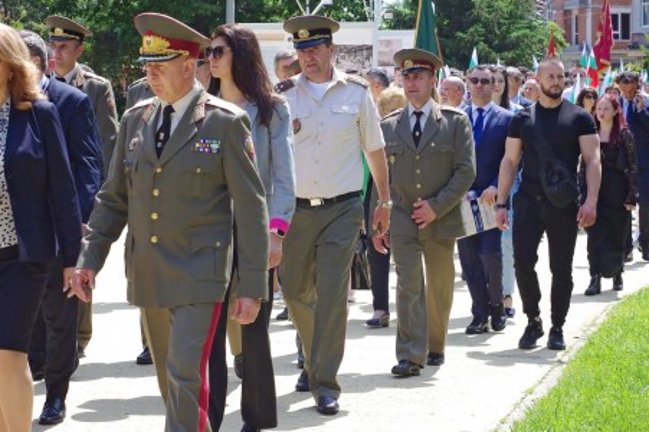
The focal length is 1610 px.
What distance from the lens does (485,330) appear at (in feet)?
39.7

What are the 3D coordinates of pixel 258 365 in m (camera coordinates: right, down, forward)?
(-0.32, 0.72, 7.78)

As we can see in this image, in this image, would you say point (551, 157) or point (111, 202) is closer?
point (111, 202)

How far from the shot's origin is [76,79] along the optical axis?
10113 millimetres

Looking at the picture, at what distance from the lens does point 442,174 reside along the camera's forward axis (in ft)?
34.2

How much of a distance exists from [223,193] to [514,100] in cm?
1104

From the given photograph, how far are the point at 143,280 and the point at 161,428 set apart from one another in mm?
1847

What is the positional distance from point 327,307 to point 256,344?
45.7 inches

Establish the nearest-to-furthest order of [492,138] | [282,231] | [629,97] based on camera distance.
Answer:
1. [282,231]
2. [492,138]
3. [629,97]

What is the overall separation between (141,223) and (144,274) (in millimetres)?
207

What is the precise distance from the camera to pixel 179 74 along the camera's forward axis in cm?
667

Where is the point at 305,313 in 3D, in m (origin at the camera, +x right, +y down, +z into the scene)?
(-0.11, 0.55, 9.11)

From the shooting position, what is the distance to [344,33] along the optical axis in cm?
3004

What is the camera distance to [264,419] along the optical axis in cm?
774

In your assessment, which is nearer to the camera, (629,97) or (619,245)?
(619,245)

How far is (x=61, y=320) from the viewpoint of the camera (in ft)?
28.1

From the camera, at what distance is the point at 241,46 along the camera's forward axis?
802cm

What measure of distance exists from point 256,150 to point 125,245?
1425 millimetres

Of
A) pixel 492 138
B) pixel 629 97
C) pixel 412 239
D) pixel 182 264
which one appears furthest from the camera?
pixel 629 97

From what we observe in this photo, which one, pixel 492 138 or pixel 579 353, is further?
pixel 492 138

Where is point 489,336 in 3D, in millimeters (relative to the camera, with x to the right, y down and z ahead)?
(1225, 889, 11951)

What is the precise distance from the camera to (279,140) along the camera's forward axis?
8.04m

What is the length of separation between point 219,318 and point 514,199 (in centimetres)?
438
